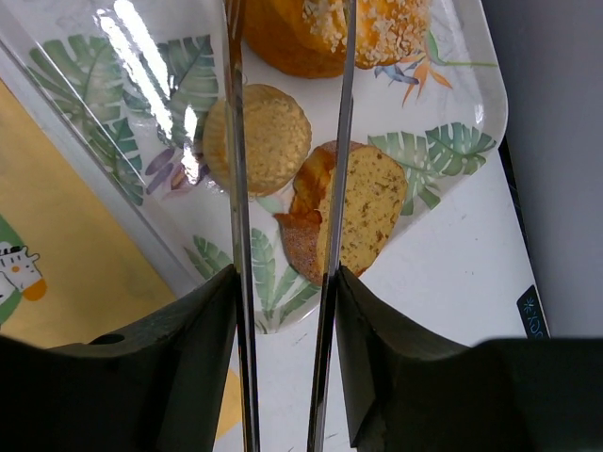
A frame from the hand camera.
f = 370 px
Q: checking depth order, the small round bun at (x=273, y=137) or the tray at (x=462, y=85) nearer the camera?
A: the small round bun
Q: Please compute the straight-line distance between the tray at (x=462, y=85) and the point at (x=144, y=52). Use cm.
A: approx. 25.5 cm
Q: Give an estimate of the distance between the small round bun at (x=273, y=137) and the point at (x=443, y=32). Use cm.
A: approx. 19.2 cm
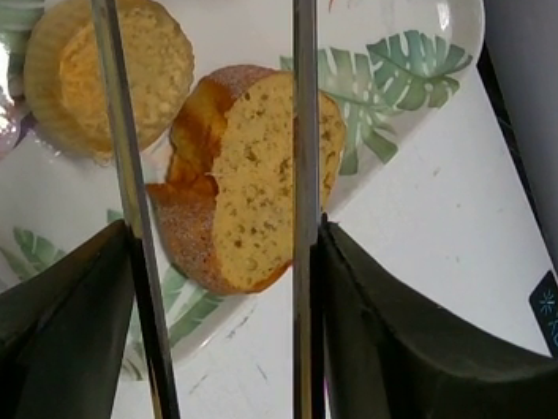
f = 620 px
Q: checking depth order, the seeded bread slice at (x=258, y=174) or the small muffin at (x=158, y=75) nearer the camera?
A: the small muffin
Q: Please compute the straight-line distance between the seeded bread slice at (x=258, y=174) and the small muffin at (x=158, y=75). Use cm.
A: approx. 6.9 cm
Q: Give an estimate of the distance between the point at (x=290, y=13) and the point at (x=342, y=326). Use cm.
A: approx. 23.4 cm
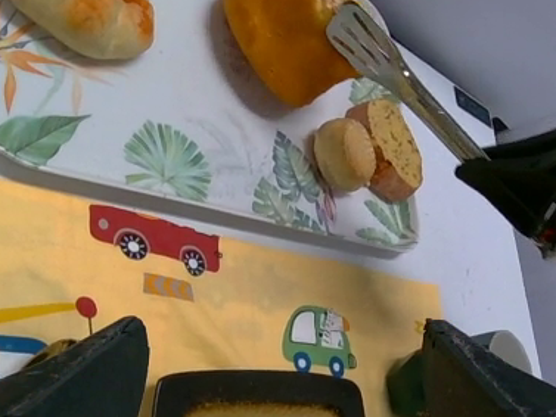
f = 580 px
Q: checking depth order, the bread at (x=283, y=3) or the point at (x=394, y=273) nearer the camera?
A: the bread at (x=283, y=3)
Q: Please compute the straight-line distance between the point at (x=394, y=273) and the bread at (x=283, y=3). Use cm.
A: approx. 28.3 cm
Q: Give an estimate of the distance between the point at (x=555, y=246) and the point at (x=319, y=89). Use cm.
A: approx. 22.5 cm
